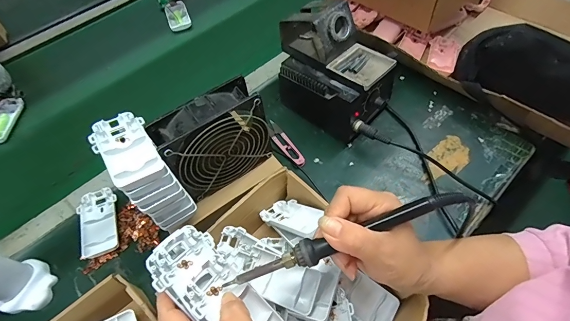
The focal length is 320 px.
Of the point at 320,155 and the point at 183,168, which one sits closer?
the point at 183,168

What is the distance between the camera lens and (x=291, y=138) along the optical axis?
0.51 metres

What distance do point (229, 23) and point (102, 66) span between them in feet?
0.94

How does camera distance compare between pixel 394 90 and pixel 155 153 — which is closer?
pixel 155 153

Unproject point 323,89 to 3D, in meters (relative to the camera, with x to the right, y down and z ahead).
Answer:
(0.055, -0.101, 0.461)

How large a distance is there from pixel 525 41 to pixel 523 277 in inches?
13.30

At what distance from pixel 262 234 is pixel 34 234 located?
1.043 feet

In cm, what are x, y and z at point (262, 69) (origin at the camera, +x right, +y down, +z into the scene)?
(-4.3, -17.1, 60.9)

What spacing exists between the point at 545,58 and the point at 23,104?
2.810 ft

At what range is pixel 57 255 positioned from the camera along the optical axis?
43.0cm

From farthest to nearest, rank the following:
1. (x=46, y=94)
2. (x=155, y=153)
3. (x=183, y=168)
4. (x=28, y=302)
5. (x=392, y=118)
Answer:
(x=46, y=94) > (x=392, y=118) > (x=28, y=302) > (x=183, y=168) > (x=155, y=153)

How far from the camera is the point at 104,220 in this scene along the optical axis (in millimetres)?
446

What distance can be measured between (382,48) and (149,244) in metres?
0.49

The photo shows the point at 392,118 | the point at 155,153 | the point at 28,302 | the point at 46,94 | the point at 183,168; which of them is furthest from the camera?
the point at 46,94

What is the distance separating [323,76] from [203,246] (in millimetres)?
295

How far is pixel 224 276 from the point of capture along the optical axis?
28.3 centimetres

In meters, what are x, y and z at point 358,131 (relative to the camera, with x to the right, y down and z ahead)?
(0.110, -0.043, 0.484)

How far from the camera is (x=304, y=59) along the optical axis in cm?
48.7

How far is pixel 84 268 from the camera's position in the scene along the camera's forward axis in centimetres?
42.0

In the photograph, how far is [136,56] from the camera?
0.65 meters

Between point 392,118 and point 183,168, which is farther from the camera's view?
point 392,118

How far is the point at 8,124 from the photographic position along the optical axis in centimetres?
56.4

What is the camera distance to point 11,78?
623 mm
